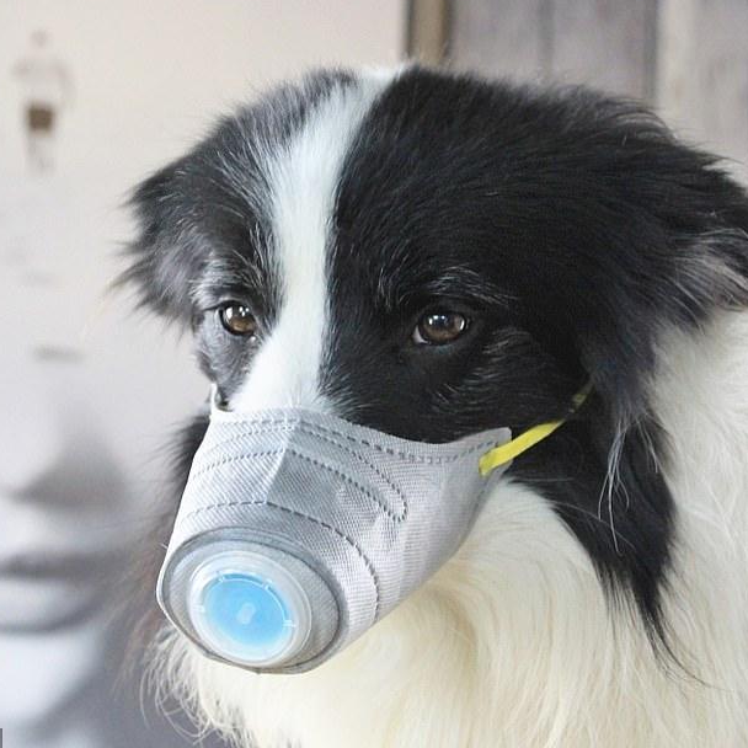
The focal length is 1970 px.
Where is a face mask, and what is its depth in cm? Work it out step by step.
Location: (316, 530)
Edge pixels: (158, 597), (582, 397)
Size in the image = √((582 − 158)² + (597 − 397)²) = 469 px
Actual size ≈ 13.5 cm
Depth = focal length × actual size / size in the image = 1970 × 13.5 / 469 = 56.7 cm
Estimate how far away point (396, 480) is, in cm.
58.2
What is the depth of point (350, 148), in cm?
61.9
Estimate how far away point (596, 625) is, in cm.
62.1
